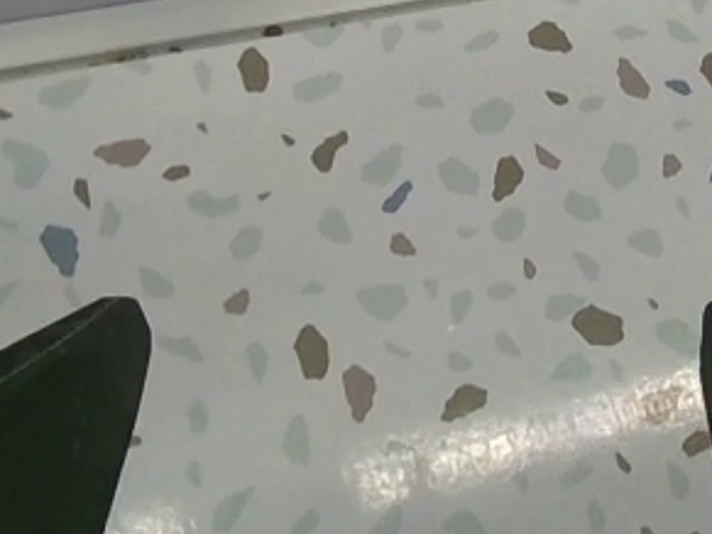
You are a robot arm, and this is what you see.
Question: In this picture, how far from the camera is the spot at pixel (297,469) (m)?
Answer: 0.360

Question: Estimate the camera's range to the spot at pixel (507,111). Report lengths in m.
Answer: 0.396

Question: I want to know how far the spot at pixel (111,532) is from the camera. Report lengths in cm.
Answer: 35.4

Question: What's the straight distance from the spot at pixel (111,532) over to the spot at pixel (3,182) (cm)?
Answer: 13.7

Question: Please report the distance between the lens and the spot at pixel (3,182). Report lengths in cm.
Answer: 38.3

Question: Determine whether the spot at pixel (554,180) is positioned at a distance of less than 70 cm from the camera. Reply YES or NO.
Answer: YES

